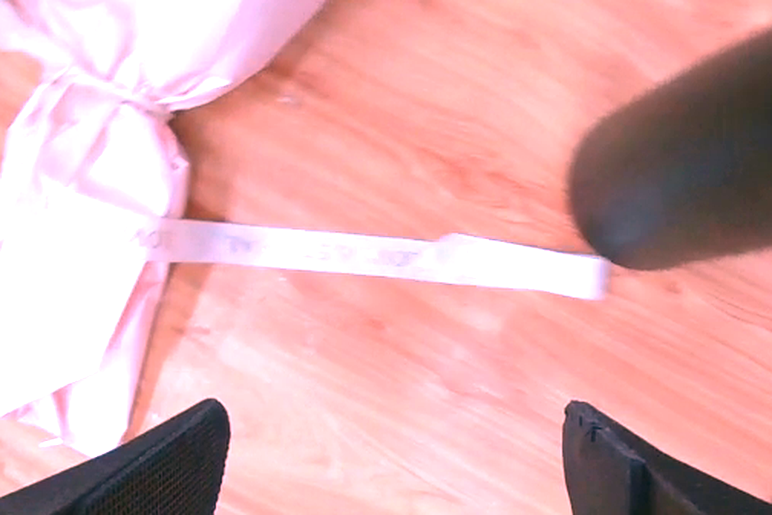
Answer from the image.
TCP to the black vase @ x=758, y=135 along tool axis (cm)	9.9
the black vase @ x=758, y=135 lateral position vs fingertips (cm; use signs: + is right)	+11.2
